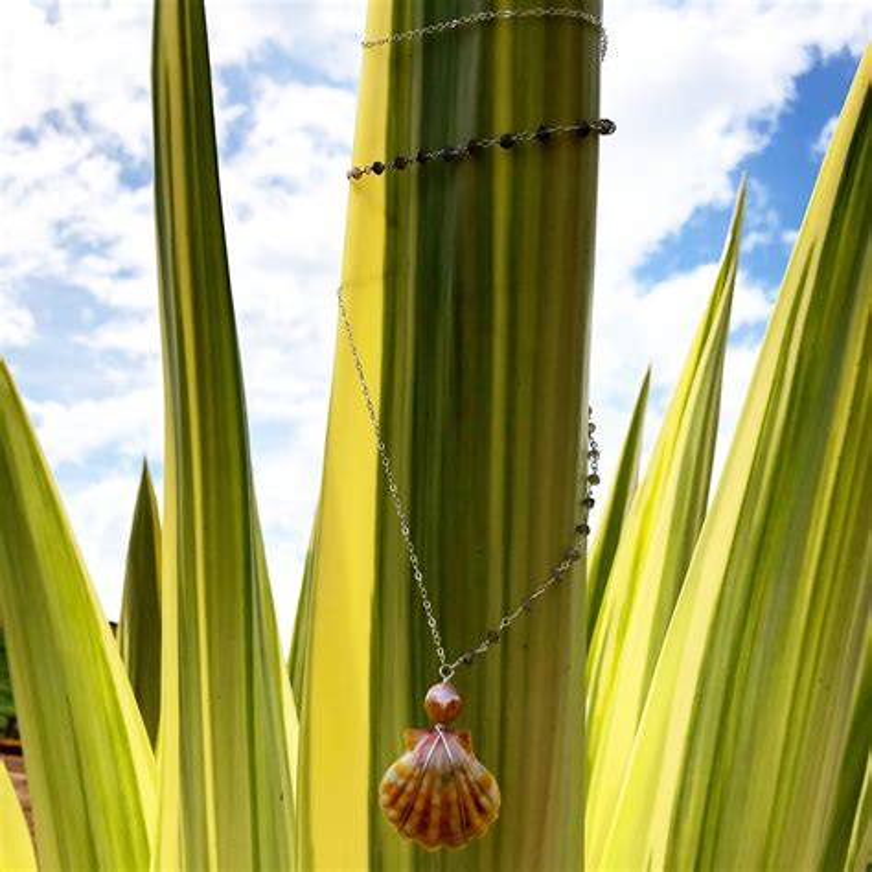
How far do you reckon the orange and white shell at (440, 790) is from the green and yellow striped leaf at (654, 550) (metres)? roughly 0.211 m
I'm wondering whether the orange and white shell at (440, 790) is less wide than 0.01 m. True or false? false
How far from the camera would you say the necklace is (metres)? roughly 0.377 m
